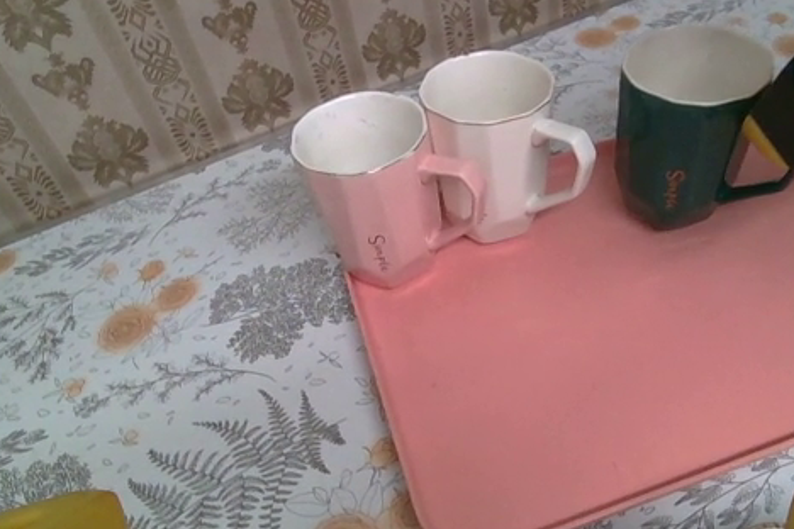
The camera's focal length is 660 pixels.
### Toward the pink tray located at (621, 361), does the green mug located at (676, 122) need to move up or down in the image?
[1] down
[2] up
1

### What lateral direction in this image must the pink tray located at (621, 361) travel to become aligned with the gripper?
[1] right
[2] left
2

### is the green mug located at (676, 122) on the left or right of the robot's hand in this shot?
[1] right
[2] left
1

